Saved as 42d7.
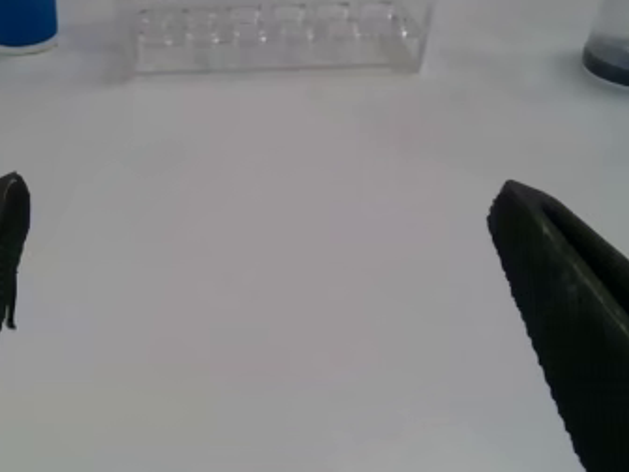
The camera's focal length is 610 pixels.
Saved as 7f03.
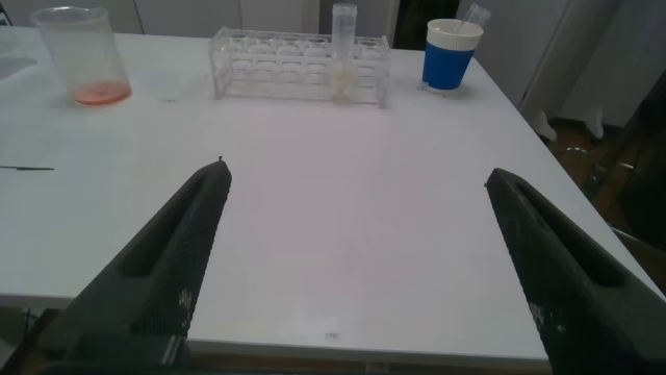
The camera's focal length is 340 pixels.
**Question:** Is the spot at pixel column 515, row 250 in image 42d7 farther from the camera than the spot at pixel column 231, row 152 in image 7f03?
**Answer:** No

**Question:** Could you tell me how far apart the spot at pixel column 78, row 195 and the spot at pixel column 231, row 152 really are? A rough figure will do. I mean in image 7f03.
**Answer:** ~151 mm

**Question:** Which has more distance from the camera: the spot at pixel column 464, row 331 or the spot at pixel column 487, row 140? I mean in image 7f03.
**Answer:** The spot at pixel column 487, row 140

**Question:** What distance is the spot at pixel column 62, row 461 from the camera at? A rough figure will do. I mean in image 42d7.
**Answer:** ~229 mm

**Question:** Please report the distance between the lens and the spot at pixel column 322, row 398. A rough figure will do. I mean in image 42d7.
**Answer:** ~266 mm

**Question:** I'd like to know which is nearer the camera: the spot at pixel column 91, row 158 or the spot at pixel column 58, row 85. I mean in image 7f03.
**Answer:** The spot at pixel column 91, row 158

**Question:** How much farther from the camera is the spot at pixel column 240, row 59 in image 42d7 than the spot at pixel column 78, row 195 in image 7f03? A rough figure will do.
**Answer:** 153 mm

